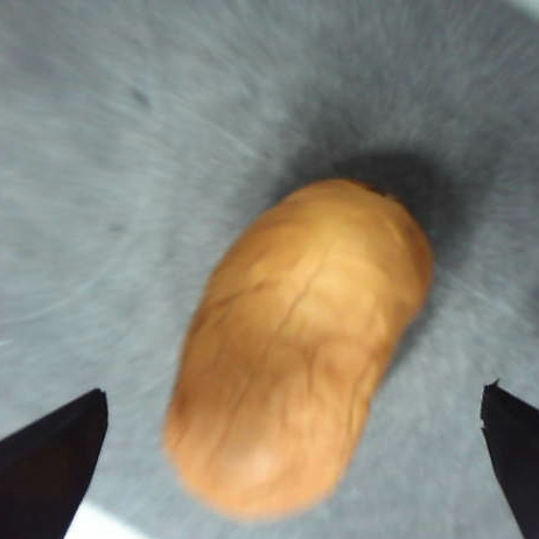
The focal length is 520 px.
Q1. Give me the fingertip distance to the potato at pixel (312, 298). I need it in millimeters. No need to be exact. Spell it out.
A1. twenty-nine millimetres

